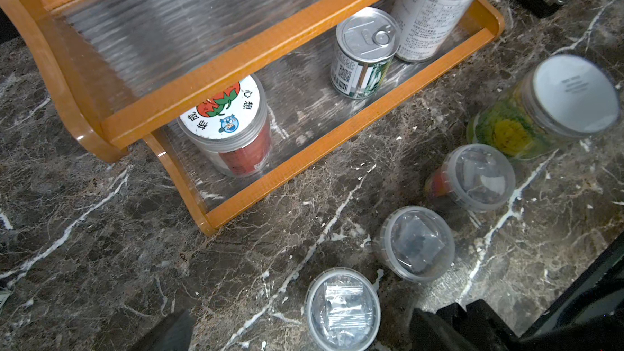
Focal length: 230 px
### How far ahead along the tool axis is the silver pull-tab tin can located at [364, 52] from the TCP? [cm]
23.8 centimetres

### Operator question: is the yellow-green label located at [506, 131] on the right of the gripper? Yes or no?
Yes

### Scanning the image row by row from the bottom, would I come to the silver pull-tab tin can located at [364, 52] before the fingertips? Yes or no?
No

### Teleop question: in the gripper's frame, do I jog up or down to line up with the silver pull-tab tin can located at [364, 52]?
Up

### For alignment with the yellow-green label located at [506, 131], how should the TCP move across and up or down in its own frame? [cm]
Right by 23.7 centimetres, up by 2.4 centimetres

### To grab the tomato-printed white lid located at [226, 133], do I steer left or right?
Left

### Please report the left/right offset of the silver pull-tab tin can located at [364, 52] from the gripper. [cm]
Right by 7.2 centimetres

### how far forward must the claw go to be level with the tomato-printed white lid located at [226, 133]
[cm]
14.1 centimetres

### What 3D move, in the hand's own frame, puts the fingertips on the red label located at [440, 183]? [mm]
Right by 156 millimetres, down by 24 millimetres, forward by 174 millimetres

